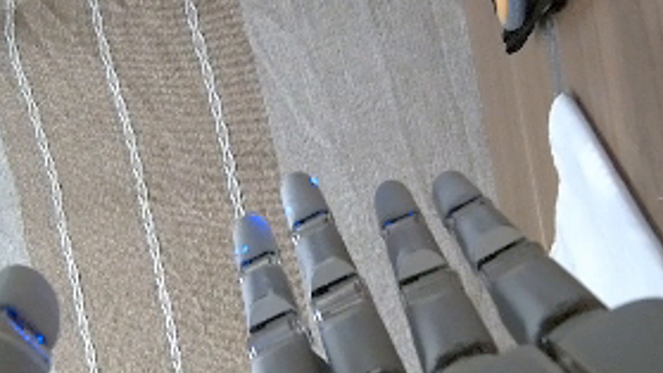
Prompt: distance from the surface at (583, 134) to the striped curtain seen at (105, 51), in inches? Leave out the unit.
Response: 19.7

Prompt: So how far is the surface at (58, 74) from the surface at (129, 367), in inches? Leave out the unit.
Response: 12.1

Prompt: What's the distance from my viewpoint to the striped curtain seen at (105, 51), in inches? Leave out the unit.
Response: 23.0

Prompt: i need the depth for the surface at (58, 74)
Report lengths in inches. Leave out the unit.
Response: 23.2

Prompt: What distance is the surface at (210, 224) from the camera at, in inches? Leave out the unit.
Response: 22.0

